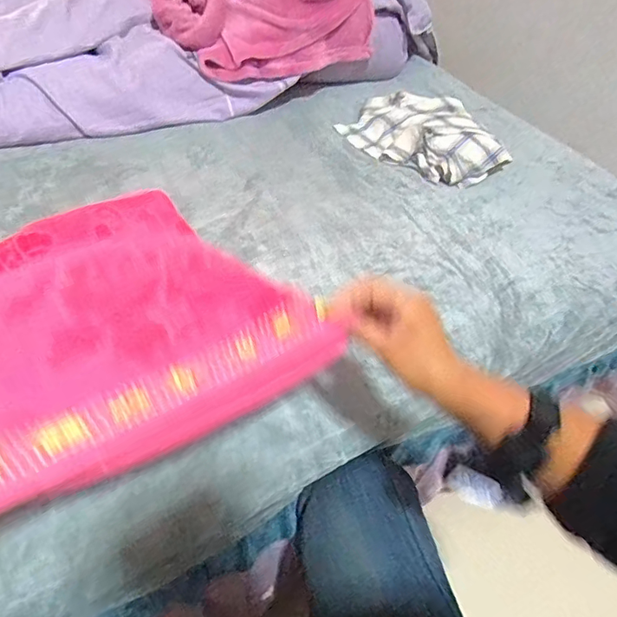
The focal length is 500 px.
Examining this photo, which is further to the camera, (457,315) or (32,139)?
(32,139)

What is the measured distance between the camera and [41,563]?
0.42m

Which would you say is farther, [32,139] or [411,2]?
[411,2]

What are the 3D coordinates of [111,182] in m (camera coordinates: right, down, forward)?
(-0.315, -0.202, 0.801)

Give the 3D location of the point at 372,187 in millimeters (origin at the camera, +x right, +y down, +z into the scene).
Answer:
(106, -201, 834)

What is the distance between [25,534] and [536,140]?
3.289 feet

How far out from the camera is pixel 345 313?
1.361 feet

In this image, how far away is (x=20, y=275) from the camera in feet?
1.83

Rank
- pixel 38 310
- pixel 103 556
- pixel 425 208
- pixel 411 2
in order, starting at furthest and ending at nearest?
pixel 411 2, pixel 425 208, pixel 38 310, pixel 103 556

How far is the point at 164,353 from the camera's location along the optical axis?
0.44m

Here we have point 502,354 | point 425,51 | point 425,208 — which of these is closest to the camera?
point 502,354

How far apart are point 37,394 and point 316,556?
1.089 feet

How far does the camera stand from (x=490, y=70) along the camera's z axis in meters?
1.85

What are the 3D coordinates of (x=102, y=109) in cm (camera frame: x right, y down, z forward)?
(-35.3, -34.2, 86.1)

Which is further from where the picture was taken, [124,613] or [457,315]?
[457,315]

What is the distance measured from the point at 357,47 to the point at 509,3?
2.966 ft

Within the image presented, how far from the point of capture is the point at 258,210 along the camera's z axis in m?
0.77

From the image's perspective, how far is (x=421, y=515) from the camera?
58.4cm

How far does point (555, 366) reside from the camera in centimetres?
75.1

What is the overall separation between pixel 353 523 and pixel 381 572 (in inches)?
2.13

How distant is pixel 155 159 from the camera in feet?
2.79

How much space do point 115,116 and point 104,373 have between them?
1.994 feet

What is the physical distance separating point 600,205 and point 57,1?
1012mm
